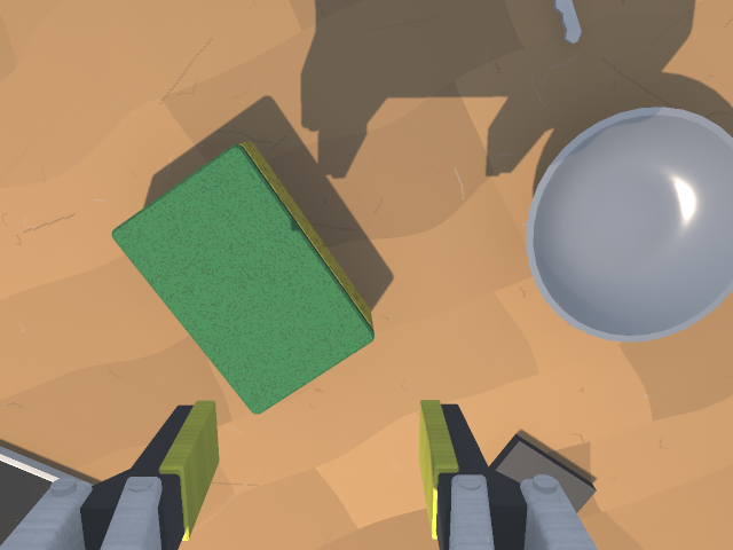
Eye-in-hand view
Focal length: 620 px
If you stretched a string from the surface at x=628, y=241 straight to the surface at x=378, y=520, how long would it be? 7.2 inches
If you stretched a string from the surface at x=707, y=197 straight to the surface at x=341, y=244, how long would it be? 6.3 inches
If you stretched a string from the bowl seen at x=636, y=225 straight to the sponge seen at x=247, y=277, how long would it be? 6.8 inches
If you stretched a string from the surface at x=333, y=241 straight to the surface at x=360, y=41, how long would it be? 3.3 inches
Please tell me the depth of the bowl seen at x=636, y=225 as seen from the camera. 10.9 inches
